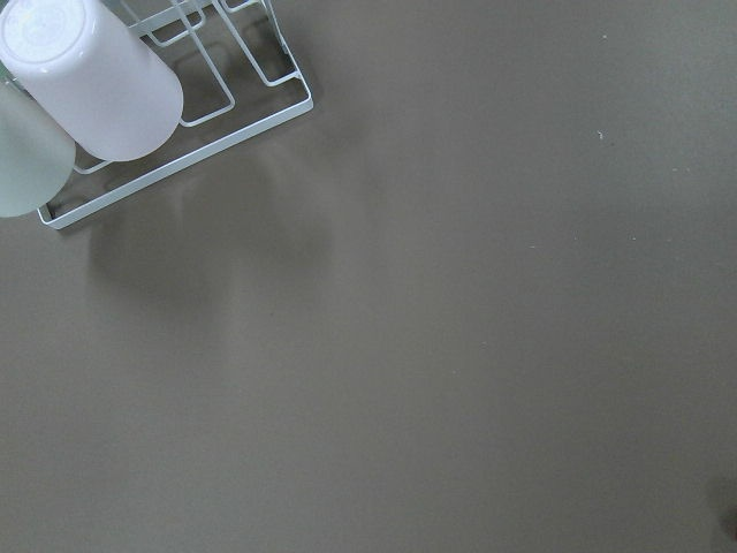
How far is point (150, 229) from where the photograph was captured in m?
0.420

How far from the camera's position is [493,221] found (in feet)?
1.335

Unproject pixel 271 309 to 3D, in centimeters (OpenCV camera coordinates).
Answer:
(-7.3, 2.2, 40.2)

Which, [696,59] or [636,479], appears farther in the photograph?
[696,59]

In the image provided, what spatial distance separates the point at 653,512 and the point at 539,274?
17.7 cm

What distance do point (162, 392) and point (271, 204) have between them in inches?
6.39

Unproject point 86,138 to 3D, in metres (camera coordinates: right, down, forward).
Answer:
(-0.169, -0.084, 0.321)

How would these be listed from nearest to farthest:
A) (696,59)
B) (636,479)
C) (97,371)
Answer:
(636,479) → (97,371) → (696,59)

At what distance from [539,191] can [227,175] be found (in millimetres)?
244

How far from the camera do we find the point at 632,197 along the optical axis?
0.405 metres

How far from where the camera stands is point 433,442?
0.376 m

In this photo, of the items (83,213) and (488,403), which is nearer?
(488,403)

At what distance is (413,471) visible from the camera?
373 millimetres

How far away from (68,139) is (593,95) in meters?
0.381

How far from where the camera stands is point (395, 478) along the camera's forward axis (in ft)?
1.223

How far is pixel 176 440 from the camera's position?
1.267 feet

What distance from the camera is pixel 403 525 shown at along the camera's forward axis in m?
0.366

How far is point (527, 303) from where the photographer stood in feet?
1.288

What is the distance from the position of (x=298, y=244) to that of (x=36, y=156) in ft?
0.585

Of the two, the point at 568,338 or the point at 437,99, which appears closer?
the point at 568,338

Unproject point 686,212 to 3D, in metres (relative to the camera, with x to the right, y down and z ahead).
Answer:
(0.238, -0.050, 0.400)

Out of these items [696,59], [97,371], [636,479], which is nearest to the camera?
[636,479]

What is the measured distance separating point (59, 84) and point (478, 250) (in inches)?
11.22
